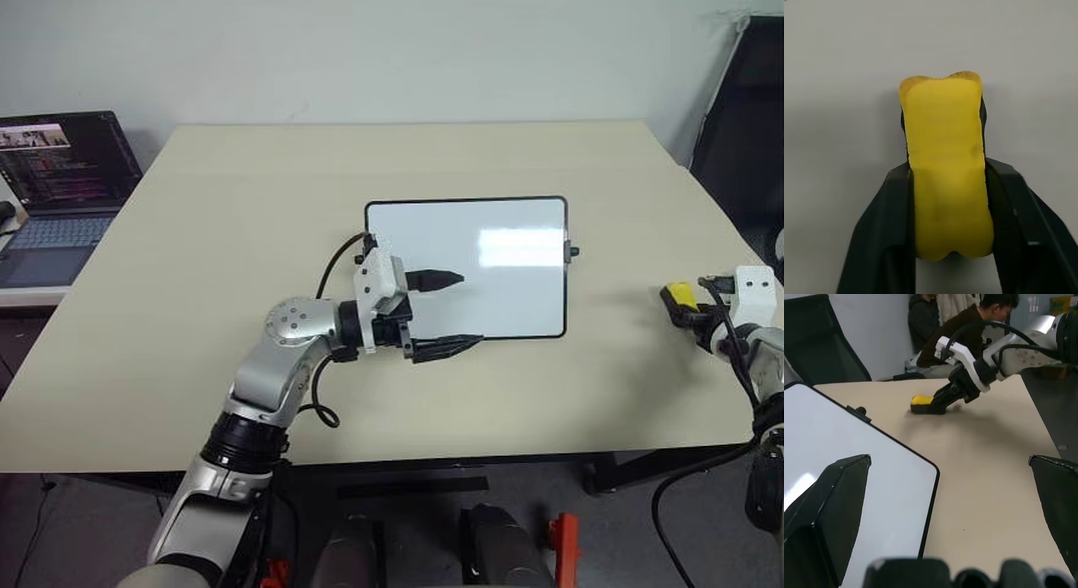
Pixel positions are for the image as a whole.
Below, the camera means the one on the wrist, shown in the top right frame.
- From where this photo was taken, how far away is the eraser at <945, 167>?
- 8.4 centimetres
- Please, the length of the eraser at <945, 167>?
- 5.7 centimetres
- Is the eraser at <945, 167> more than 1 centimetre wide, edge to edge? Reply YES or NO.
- YES
